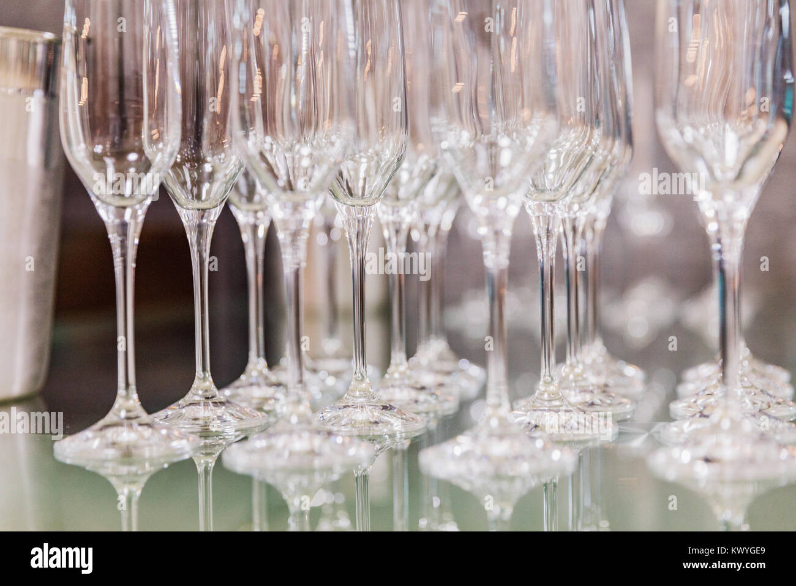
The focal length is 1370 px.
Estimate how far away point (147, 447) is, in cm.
61.9
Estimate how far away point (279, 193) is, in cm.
59.9
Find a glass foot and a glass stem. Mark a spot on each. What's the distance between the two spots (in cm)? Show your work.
Glass foot: at (496, 458), depth: about 58.0 cm
Glass stem: at (124, 301), depth: about 63.4 cm
Offset in the image plane: about 18.1 cm
Depth offset = 63.4 - 58.0 = 5.4 cm
Distance = sqrt(offset in the image plane^2 + depth offset^2) = sqrt(18.1^2 + 5.4^2) = 18.9 cm
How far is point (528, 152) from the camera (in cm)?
58.2
